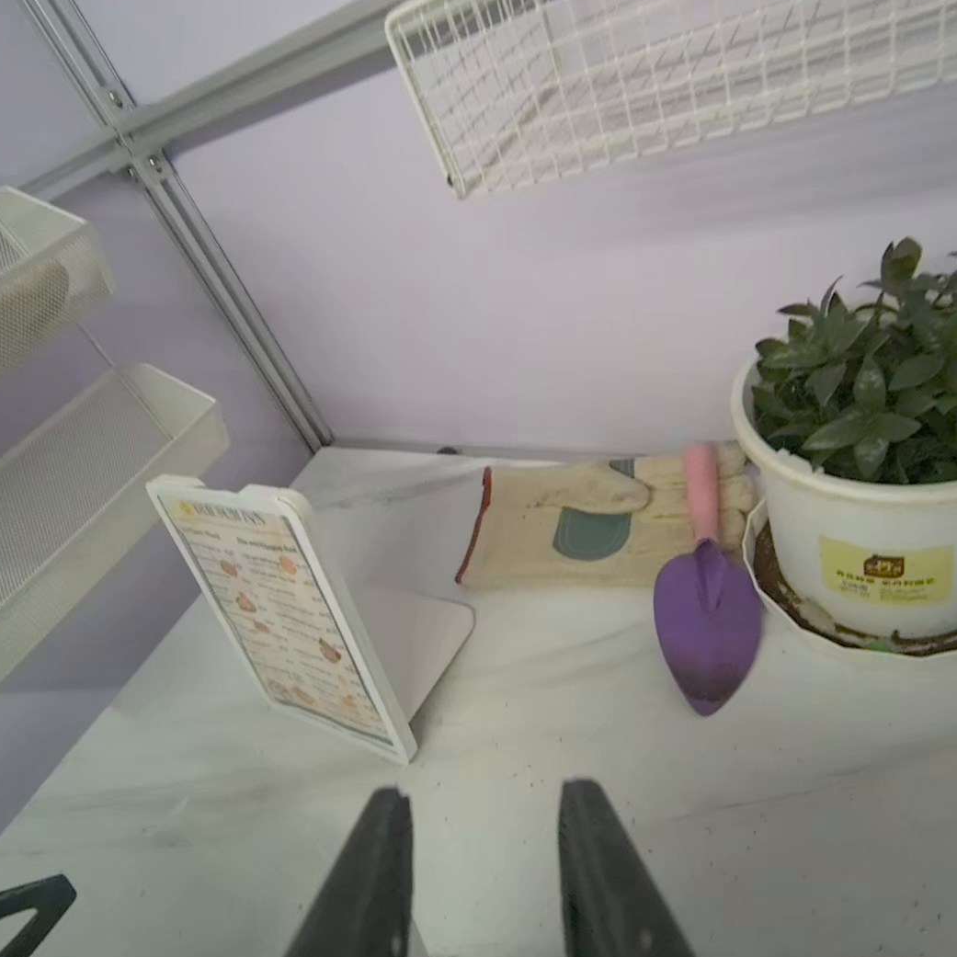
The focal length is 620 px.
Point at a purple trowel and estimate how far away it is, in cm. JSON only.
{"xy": [705, 595], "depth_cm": 42.9}
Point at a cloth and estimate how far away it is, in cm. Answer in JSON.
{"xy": [589, 521], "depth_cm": 54.6}
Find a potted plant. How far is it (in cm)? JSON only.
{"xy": [914, 406], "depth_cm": 28.2}
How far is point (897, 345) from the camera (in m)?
0.30
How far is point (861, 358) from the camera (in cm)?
30.8
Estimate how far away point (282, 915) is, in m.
0.41
